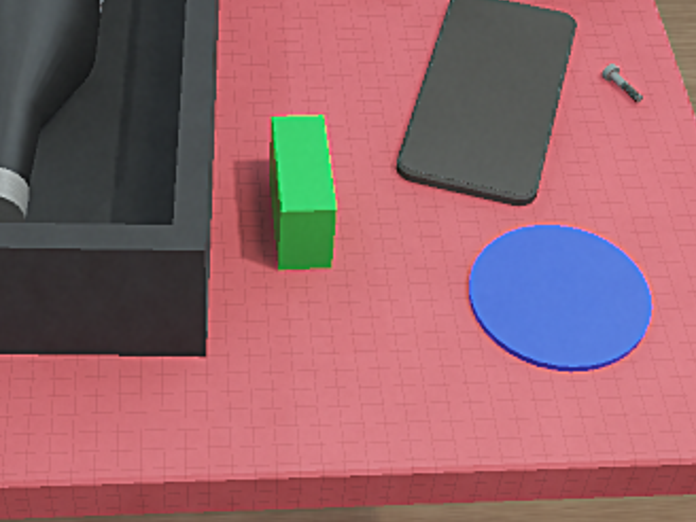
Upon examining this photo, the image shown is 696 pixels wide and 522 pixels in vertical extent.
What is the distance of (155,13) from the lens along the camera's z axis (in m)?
0.800

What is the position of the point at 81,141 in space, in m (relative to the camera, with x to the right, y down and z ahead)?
(-0.137, -0.062, 0.733)

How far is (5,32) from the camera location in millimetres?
684

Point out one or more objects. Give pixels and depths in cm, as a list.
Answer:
- coaster [559, 298]: 68.5 cm
- phone [489, 100]: 76.3 cm

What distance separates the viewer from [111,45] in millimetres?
781

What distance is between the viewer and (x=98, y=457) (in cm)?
61.7

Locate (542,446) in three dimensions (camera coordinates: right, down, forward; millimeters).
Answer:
(85, 81, 636)

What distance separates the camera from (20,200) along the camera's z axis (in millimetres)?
644

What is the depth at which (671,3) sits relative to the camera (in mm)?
1828

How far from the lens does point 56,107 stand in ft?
2.300

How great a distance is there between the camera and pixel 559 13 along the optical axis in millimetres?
813

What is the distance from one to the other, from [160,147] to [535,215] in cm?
19.4
